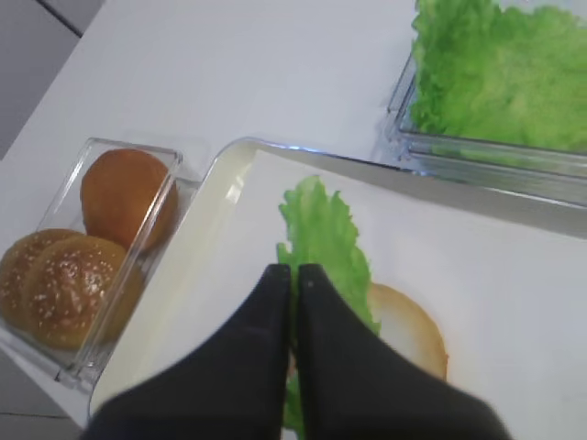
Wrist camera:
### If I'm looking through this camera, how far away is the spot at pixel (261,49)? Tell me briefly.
The camera is 469mm from the spot at pixel (261,49).

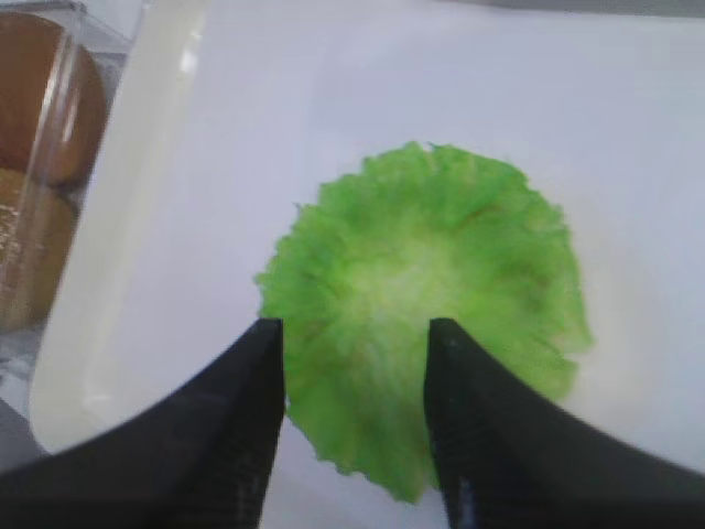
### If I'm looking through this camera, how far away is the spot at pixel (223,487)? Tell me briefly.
The camera is 73mm from the spot at pixel (223,487).

